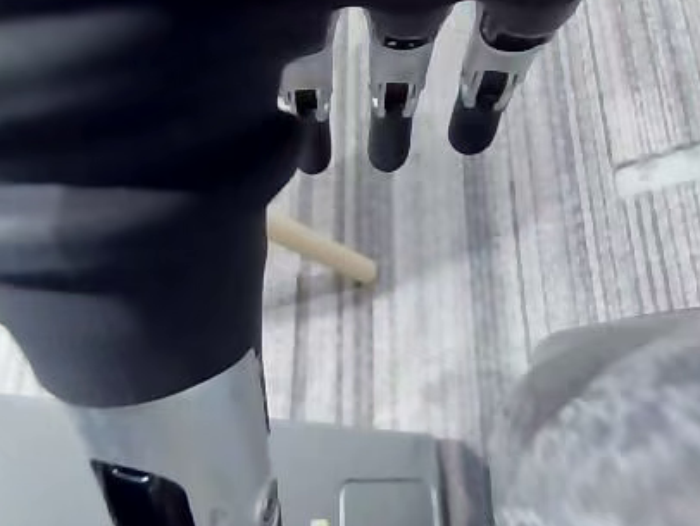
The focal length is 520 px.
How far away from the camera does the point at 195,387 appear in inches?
2.34

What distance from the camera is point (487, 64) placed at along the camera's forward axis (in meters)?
0.142

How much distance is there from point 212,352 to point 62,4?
3.6 cm

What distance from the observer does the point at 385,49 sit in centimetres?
14.6

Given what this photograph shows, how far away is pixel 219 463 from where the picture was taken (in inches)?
2.58

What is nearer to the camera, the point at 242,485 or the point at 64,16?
the point at 64,16

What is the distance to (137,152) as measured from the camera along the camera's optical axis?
0.045 m

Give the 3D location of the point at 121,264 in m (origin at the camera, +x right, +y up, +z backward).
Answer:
(-0.021, 0.000, -0.048)

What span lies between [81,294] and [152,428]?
0.019 metres

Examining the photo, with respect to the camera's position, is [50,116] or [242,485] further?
[242,485]

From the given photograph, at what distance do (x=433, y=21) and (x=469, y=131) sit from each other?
5.9cm

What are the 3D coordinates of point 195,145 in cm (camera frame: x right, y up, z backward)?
(-1.4, 1.1, -4.8)

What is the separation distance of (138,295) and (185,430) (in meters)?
0.020

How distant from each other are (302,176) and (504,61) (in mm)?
492

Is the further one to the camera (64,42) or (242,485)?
(242,485)

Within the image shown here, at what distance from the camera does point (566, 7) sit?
0.287 feet

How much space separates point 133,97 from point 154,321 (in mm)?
22

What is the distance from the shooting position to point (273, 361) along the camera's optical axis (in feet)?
1.788

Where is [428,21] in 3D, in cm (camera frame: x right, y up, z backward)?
(1.7, 5.3, -11.6)

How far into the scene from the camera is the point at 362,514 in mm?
289

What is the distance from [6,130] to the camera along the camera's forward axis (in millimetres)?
41
